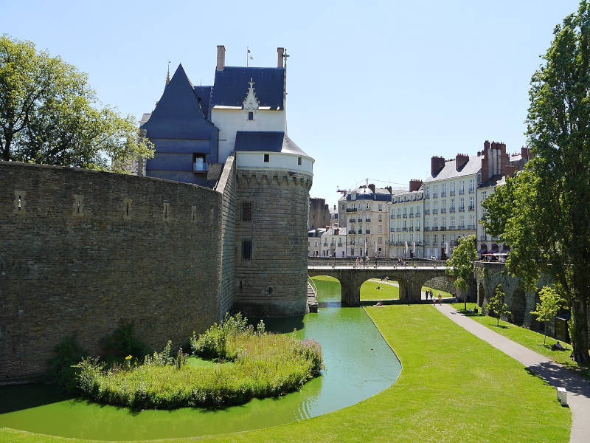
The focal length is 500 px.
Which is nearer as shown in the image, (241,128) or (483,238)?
(241,128)

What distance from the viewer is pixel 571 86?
2142 cm

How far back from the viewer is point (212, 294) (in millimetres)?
25094

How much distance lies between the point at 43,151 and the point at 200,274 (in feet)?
37.7

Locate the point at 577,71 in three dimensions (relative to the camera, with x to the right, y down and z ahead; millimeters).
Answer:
(12124, -6433, 21266)

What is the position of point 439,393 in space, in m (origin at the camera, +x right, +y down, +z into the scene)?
(5.17, 6.14, 17.69)

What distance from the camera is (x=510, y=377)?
64.4 ft

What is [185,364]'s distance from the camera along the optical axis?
758 inches

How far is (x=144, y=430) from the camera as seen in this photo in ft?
47.9

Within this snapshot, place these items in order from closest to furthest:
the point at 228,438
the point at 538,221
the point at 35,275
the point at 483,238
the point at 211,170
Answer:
the point at 228,438 → the point at 35,275 → the point at 538,221 → the point at 211,170 → the point at 483,238

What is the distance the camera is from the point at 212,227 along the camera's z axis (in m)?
25.0

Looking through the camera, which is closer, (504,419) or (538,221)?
(504,419)

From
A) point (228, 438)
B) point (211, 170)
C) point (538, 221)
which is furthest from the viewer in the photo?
point (211, 170)

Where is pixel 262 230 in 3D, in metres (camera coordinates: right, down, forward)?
(-2.22, 0.64, 34.34)

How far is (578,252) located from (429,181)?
47737 mm

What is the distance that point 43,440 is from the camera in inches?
510

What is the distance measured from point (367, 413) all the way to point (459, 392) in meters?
4.07

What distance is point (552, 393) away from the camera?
17.4 m

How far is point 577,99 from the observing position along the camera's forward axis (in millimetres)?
21078

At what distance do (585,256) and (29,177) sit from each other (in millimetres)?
22183

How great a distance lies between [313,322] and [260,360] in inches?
588

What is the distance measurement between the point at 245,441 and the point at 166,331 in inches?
334
